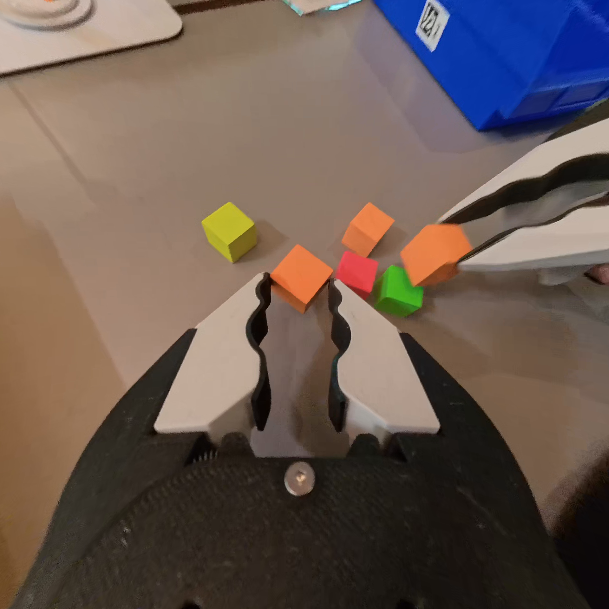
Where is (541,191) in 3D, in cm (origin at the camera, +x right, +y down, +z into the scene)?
(12.8, -6.1, 13.8)

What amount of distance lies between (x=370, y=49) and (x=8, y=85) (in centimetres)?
37.0

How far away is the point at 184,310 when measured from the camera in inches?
6.91

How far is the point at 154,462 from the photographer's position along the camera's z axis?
0.184ft

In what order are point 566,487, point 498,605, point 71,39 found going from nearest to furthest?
point 498,605 < point 566,487 < point 71,39

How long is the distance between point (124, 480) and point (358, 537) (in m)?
0.048

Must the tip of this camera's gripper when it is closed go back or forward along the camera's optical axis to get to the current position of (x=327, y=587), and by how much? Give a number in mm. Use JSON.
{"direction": "back", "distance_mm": 115}

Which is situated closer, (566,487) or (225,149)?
(566,487)

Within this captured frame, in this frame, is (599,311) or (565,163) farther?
(599,311)

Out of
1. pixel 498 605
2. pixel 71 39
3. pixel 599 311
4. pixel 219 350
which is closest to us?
pixel 498 605

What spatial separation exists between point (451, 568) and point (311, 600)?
22 millimetres

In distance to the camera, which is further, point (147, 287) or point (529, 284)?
point (529, 284)

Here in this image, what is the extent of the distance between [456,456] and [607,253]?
0.410ft

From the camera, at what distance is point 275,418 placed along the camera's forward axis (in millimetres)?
160

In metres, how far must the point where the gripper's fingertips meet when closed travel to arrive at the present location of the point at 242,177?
0.130

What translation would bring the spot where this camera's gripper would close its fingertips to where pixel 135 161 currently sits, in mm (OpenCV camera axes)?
(-140, -104, 60)

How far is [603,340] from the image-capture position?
20.9 cm

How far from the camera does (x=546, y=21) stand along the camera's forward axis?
198 mm

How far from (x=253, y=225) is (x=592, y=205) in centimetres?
17.6

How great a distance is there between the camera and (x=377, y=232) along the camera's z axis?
188 millimetres

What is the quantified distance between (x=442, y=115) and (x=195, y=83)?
0.263 m

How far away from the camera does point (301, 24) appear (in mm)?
311

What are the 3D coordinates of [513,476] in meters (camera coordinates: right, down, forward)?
(0.045, 0.037, 0.054)

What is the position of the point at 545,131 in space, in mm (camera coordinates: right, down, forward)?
(282, -202, 298)

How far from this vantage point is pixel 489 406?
179 millimetres

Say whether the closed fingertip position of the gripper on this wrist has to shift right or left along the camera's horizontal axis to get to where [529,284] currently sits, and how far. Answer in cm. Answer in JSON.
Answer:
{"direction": "right", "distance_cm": 19.3}

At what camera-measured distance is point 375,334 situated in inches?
3.65
